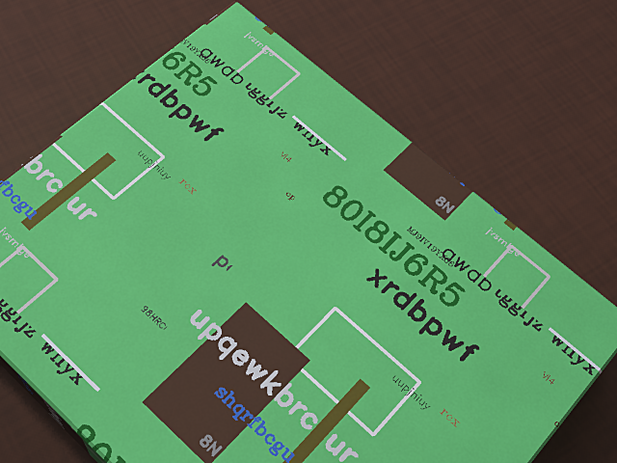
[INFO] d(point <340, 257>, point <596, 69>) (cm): 13
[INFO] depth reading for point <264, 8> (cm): 31
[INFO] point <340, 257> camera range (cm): 25
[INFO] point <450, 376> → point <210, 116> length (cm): 10
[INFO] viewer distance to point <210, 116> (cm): 26
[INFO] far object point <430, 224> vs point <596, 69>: point <596, 69>
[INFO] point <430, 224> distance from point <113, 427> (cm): 10
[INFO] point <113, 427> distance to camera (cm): 22
